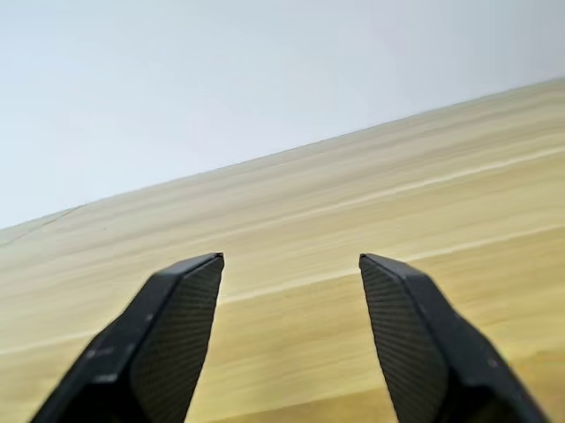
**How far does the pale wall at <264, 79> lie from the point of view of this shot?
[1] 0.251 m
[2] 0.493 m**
[2]

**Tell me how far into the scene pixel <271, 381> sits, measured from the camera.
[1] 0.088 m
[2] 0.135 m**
[2]

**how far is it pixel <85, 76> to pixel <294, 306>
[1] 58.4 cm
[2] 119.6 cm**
[1]

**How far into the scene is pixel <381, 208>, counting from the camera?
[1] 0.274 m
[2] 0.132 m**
[1]

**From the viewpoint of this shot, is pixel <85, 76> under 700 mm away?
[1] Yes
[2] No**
[1]

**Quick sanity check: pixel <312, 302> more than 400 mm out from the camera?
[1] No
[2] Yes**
[1]

